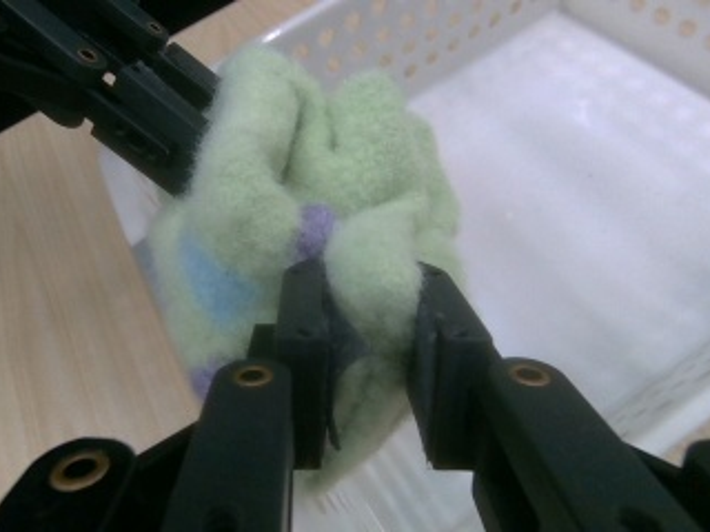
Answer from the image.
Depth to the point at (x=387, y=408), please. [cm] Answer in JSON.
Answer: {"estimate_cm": 9.3}
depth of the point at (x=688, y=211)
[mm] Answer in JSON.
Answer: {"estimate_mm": 240}
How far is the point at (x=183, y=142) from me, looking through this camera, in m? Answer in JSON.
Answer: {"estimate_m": 0.116}
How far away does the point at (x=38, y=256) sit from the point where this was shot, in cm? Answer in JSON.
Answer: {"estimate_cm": 28.0}
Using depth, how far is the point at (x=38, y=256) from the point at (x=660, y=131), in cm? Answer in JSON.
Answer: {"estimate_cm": 35.8}
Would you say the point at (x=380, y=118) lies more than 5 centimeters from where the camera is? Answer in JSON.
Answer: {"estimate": true}
